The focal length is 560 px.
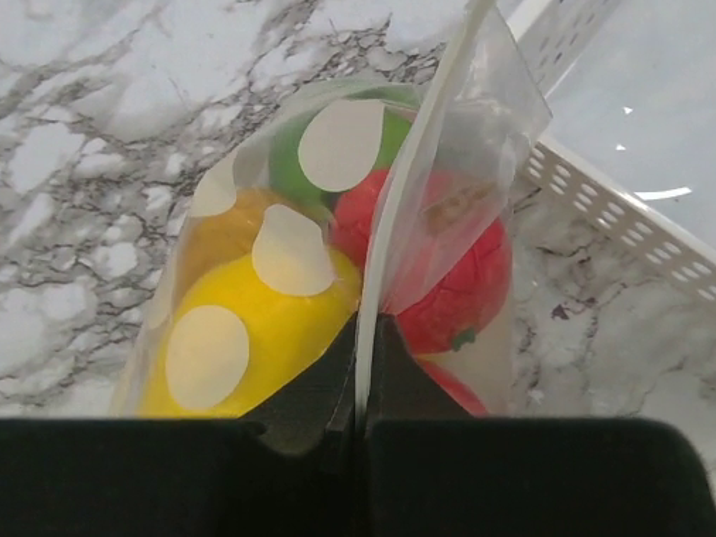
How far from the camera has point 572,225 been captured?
300 mm

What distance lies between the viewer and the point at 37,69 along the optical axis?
399 millimetres

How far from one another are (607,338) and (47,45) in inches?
16.46

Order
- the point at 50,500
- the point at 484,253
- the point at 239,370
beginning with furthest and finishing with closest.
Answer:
the point at 484,253
the point at 239,370
the point at 50,500

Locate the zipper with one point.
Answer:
(412, 185)

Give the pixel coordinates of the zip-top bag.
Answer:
[469, 143]

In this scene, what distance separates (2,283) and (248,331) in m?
0.29

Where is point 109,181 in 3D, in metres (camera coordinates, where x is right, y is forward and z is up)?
(-0.161, 0.370, 0.057)

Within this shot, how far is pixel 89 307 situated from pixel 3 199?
0.340ft

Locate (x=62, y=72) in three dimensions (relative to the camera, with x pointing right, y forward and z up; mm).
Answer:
(-204, 394, 136)

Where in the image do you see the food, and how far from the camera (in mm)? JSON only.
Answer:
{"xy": [454, 274], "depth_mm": 180}

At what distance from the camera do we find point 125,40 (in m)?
0.39

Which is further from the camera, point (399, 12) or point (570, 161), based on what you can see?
point (399, 12)

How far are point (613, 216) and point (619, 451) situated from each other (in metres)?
0.25

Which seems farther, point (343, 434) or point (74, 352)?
point (74, 352)

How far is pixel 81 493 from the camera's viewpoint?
1.26 inches

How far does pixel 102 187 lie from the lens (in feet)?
1.22

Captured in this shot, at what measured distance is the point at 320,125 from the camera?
6.68 inches

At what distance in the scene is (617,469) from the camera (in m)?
0.03

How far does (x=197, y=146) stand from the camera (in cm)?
36.0
